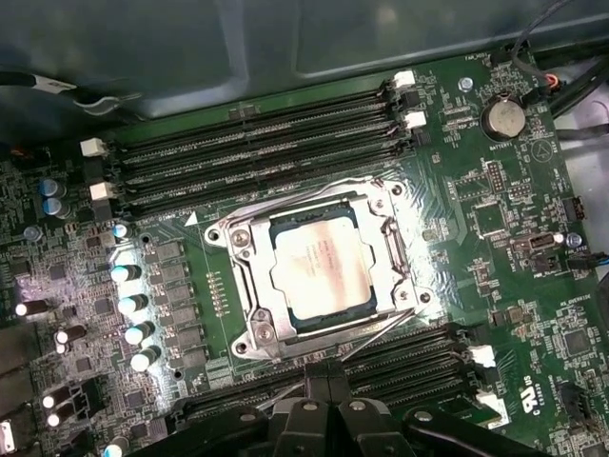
straight-line distance the cpu cover at <389, 249> to point <500, 240> ... 6 cm
the cpu cover at <389, 249> depth value ... 19 cm
Distance (point <57, 124>, point <318, 149>) ... 12 cm
